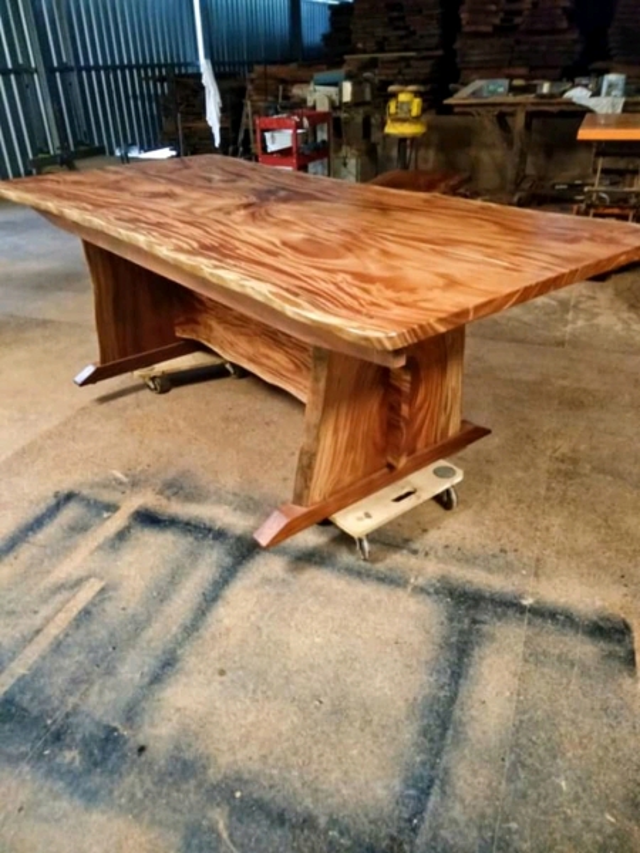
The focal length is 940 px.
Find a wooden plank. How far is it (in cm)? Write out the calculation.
Position in the image: (228, 296)
Opposite edges: (43, 213), (401, 364)
Size in pixels = sqrt((401 - 43)^2 + (364 - 213)^2) = 389 px
Physical size ≈ 159.3 cm
Distance = focal length * physical size / size in pixels = 940 * 159.3 / 389 = 384.9 cm
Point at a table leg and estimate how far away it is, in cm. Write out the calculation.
Position in the image: (374, 428)
Opposite edges: (258, 530), (462, 349)
Size in pixels = sqrt((462 - 258)^2 + (530 - 349)^2) = 273 px
Physical size ≈ 122.2 cm
Distance = focal length * physical size / size in pixels = 940 * 122.2 / 273 = 420.8 cm
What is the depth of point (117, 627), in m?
3.97
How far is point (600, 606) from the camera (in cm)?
398.5
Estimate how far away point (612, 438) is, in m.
4.83
